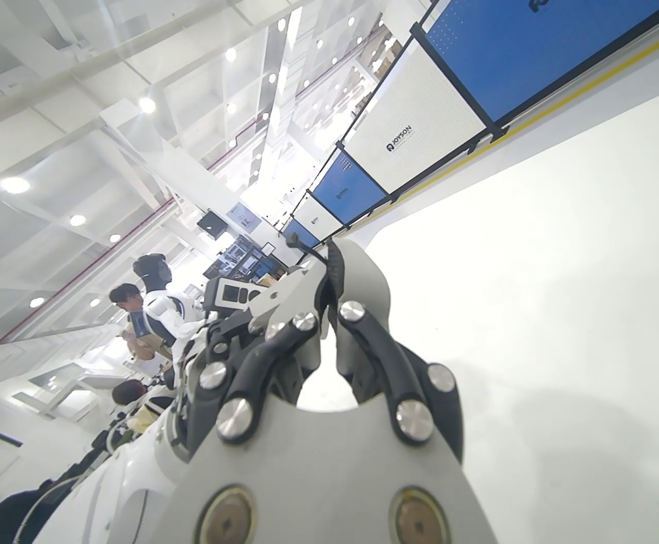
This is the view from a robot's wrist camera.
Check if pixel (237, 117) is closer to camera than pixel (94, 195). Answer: No
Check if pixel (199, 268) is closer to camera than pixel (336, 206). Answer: No
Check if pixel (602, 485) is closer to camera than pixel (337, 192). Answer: Yes
